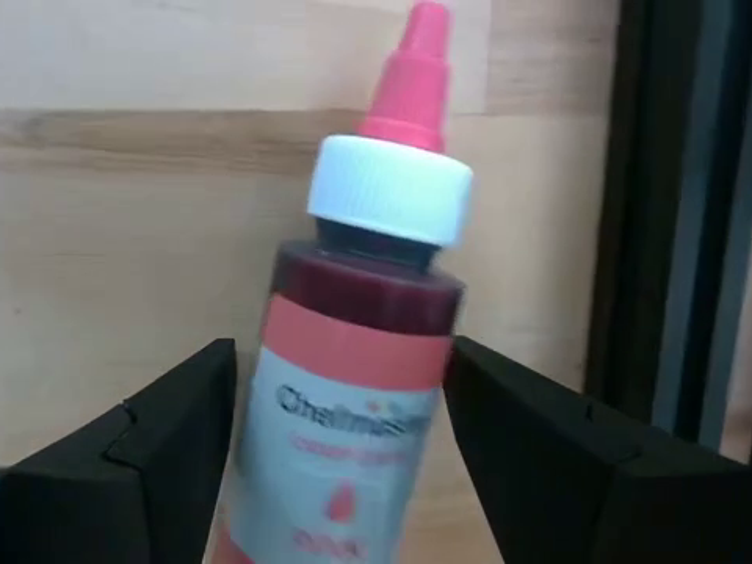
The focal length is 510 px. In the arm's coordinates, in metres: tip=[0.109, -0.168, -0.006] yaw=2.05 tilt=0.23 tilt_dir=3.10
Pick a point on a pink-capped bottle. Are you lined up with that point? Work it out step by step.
Pink-capped bottle: at (356, 376)
Where the gripper would land: (353, 364)
Offset right in the image ≈ -0.004 m
Offset up in the image ≈ 0.005 m (as if seen from straight overhead; perspective puts the point's pixel below the landing spot)
Image right, in the arm's axes = (cos(yaw), sin(yaw)) = (cos(2.05), sin(2.05)) = (-0.461, 0.887)
Image up, in the arm's axes = (-sin(yaw), cos(yaw)) = (-0.887, -0.461)
Move = offset right · image right + offset up · image up = -0.004 · (-0.461, 0.887) + 0.005 · (-0.887, -0.461) = (-0.003, -0.006) m
New position = tip + move = (0.109, -0.168) + (-0.003, -0.006) = (0.106, -0.174) m
Length of the move = √((-0.003)² + (-0.006)²) = 0.007 m
Lined up (within 0.02 m)? 0.007 < 0.02, so yes
